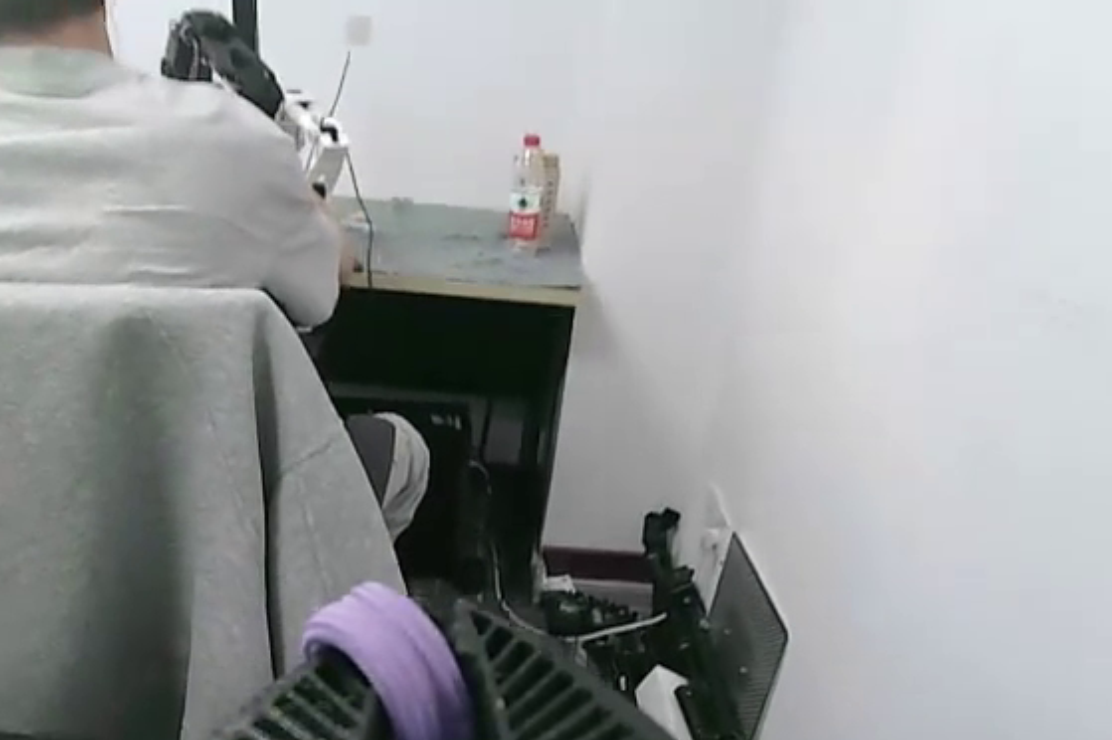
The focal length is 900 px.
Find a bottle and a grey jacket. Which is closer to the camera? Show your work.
Bottle: at (530, 168), depth ≈ 170.8 cm
Grey jacket: at (122, 498), depth ≈ 64.1 cm
Comparison: 64.1 < 170.8
Answer: grey jacket
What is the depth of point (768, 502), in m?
1.375
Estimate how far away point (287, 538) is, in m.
0.659
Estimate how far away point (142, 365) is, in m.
0.609
